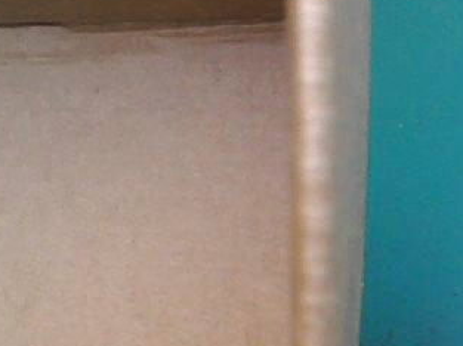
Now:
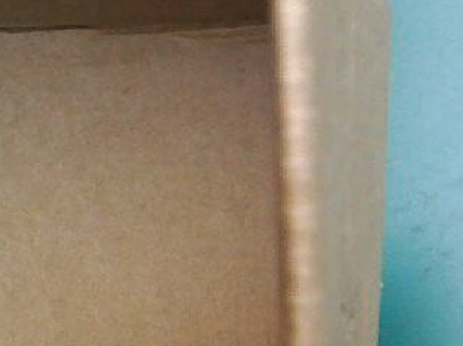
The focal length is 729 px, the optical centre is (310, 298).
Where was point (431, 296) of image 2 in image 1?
out of view
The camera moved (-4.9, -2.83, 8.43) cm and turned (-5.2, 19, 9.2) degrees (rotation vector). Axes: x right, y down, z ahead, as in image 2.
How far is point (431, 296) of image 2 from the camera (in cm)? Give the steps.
Match in image 1: out of view, so can't triangulate
Estimated depth: about 28.4 cm
